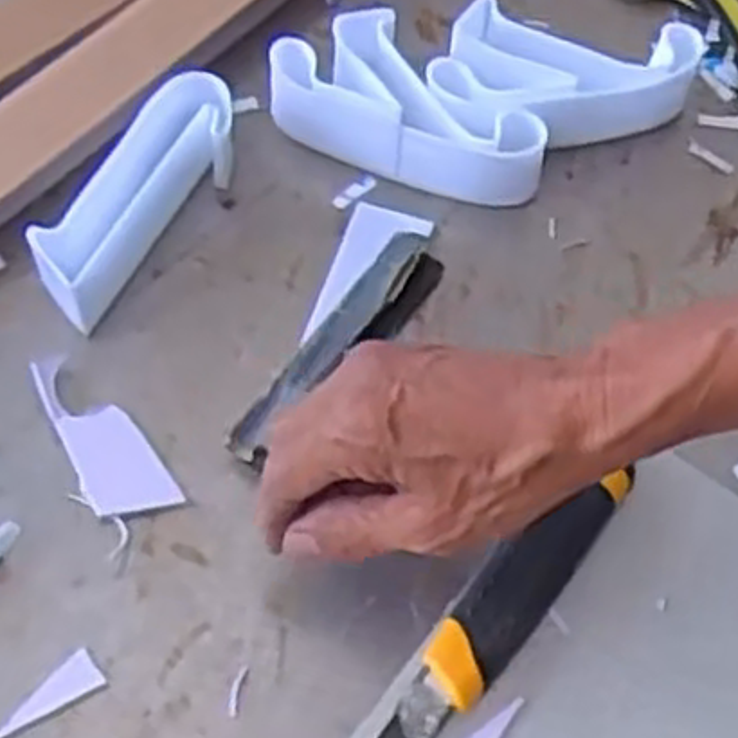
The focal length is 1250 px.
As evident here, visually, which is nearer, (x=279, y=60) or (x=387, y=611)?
(x=387, y=611)

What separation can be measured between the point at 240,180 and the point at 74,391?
0.14 meters

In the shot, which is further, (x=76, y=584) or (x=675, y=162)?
(x=675, y=162)

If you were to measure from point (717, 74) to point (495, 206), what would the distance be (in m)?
0.15

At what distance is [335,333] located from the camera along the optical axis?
1.850 ft

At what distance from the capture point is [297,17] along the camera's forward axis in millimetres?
677

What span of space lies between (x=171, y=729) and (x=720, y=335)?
257 millimetres

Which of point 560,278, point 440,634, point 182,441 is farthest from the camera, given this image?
point 560,278

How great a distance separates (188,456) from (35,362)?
79 mm

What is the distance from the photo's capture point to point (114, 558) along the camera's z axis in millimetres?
522

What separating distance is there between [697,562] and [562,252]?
0.548 ft

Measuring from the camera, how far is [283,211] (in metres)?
0.61

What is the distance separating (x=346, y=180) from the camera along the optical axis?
0.62 meters

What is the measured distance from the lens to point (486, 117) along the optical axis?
23.36 inches

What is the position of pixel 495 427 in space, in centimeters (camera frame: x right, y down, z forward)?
(4.3, 2.0, 42.0)

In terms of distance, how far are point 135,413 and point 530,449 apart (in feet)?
0.67

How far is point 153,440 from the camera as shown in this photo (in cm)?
54.6

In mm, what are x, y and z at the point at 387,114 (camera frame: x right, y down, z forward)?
(9, -121, 592)

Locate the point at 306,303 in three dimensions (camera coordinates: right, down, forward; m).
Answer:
(-0.029, -0.030, 0.580)

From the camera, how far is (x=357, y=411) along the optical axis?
42.6cm

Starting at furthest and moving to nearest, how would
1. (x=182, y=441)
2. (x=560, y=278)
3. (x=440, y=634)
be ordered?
(x=560, y=278)
(x=182, y=441)
(x=440, y=634)

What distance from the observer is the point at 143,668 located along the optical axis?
1.638ft

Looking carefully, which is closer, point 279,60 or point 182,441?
point 182,441
